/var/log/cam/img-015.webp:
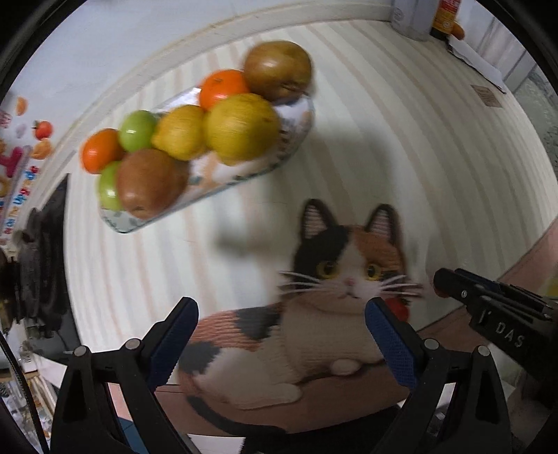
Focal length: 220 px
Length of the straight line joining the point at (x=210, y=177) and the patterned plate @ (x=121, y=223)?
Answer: 12.1 cm.
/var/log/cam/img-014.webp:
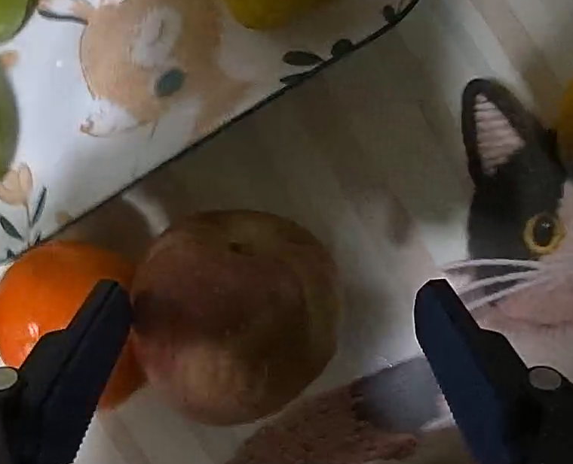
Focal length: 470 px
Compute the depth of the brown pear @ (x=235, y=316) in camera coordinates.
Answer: 10.3 cm.
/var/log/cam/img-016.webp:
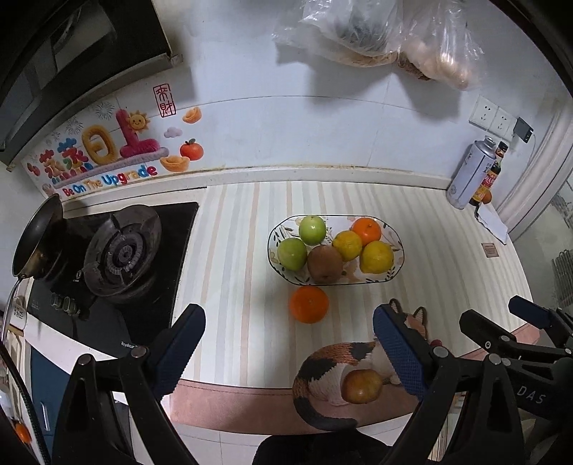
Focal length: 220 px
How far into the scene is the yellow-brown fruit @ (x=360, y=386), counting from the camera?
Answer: 25.4 cm.
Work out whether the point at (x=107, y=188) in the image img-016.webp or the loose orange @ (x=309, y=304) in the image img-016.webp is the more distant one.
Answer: The point at (x=107, y=188) in the image img-016.webp.
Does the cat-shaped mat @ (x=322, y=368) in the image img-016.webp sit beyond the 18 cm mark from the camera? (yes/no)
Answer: Yes.
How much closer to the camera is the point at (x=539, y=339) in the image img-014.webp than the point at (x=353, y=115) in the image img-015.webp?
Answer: 3.5 cm.
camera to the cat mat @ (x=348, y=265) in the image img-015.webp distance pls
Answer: 17.8 cm.
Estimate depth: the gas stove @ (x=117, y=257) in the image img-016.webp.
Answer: 40.9 cm.
